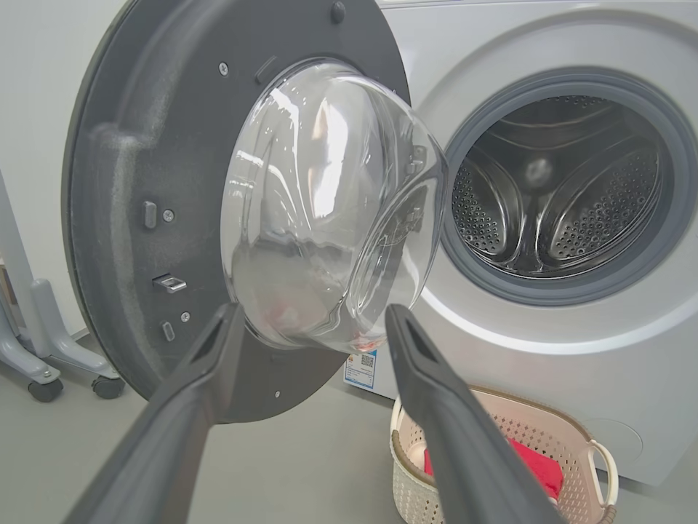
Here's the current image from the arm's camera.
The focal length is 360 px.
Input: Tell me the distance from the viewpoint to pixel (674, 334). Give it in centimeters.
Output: approx. 50.8 cm
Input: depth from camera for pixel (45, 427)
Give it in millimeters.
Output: approx. 607 mm
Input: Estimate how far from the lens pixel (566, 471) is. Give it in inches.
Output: approx. 21.9 in
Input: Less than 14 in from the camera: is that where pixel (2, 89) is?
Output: no
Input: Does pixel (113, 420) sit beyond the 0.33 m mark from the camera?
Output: yes
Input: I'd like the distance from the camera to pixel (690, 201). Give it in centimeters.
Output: approx. 46.9 cm
